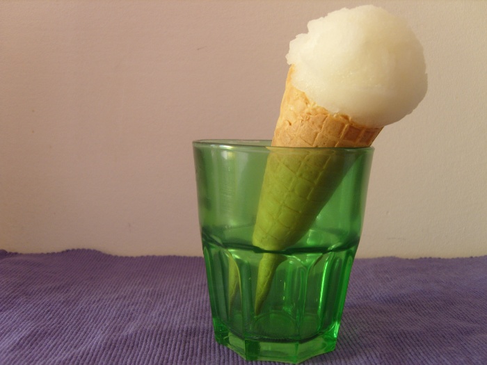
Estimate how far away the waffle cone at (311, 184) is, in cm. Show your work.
Edges: (380, 128), (255, 313)
Real size ≈ 10.9 cm
Apparent size = √((380 − 255)² + (313 − 128)²) = 223 px
Focal length ≈ 490 px
Depth = focal length × real size ÷ apparent size = 490 × 10.9 ÷ 223 = 24.0 cm
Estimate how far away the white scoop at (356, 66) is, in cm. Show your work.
Edges: (287, 62), (425, 62)
Real size ≈ 6.3 cm
Apparent size = 425 − 287 = 138 px
Depth = focal length × real size ÷ apparent size = 490 × 6.3 ÷ 138 = 22.4 cm
